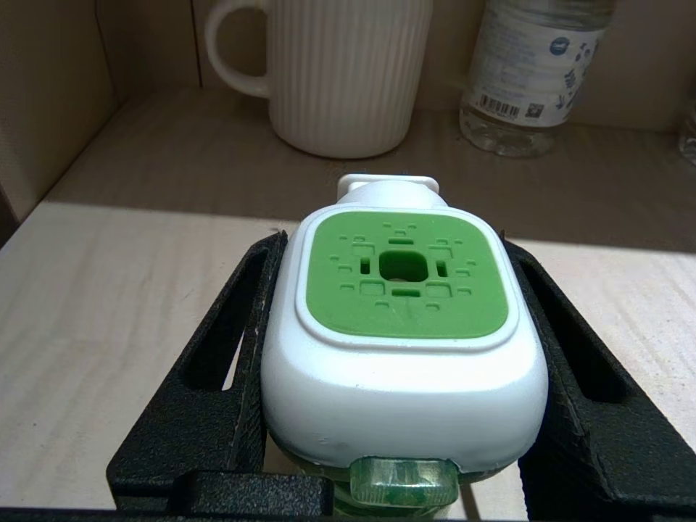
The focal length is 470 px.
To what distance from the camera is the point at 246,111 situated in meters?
0.319

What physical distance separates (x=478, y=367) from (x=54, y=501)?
0.133 m

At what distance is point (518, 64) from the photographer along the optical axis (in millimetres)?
268

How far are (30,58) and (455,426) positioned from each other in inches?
9.99

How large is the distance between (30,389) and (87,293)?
0.045m

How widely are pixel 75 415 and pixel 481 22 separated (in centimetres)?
28.9

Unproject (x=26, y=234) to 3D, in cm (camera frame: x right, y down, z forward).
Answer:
(-14.6, -1.2, 21.2)

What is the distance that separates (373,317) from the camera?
72 millimetres

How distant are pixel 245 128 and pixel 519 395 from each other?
0.274 metres

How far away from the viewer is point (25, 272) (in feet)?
0.642

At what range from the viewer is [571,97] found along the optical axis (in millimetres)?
283

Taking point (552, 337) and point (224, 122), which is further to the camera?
point (224, 122)

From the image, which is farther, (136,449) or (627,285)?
(627,285)

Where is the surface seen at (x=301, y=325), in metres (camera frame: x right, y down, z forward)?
(-0.007, 0.010, 0.072)

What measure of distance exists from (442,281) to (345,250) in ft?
0.057

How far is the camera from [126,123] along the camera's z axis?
0.294 m

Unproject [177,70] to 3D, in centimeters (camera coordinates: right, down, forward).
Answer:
(-12.0, -13.4, 33.2)

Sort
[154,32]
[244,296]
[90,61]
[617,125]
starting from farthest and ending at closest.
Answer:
[617,125], [154,32], [90,61], [244,296]

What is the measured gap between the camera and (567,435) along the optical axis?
0.066m

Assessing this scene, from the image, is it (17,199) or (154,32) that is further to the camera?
(154,32)

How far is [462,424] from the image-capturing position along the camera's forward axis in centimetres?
6.5

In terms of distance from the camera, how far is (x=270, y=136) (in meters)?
0.298

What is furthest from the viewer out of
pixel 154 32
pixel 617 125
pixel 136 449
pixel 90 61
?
pixel 617 125
